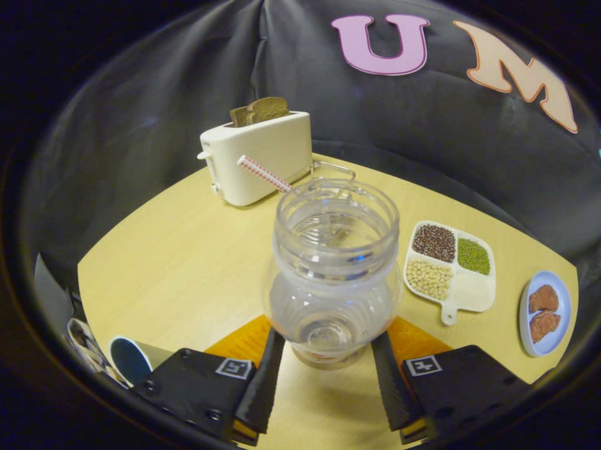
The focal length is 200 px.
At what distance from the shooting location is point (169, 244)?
0.35m

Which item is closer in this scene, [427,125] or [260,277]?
[260,277]

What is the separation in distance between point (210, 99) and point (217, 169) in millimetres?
534

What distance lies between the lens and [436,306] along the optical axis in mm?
197

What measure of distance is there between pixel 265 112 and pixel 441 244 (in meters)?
0.40

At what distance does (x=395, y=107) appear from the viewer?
410mm

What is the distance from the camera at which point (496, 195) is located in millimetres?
337

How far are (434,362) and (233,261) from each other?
0.29 m

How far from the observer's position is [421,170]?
18.88 inches

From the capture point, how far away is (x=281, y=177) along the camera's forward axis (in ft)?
1.34

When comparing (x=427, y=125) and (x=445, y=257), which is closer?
(x=445, y=257)

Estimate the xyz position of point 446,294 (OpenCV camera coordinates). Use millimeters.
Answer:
(177, 99, 193)

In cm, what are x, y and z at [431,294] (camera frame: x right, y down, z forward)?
(15.5, 9.7, 19.9)

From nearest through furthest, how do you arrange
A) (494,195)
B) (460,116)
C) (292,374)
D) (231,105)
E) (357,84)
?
(292,374) → (460,116) → (494,195) → (357,84) → (231,105)

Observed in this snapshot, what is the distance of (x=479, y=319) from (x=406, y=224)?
21.2 cm

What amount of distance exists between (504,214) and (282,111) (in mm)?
614

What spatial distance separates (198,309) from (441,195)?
19.73 inches

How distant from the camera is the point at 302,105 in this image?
0.61 meters

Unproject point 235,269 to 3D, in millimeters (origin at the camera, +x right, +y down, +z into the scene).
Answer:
(-97, 73, 287)

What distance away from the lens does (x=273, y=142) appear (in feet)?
1.12

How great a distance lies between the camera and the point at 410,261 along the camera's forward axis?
0.775ft

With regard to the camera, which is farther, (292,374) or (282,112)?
(282,112)

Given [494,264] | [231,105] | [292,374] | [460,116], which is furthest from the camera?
[231,105]
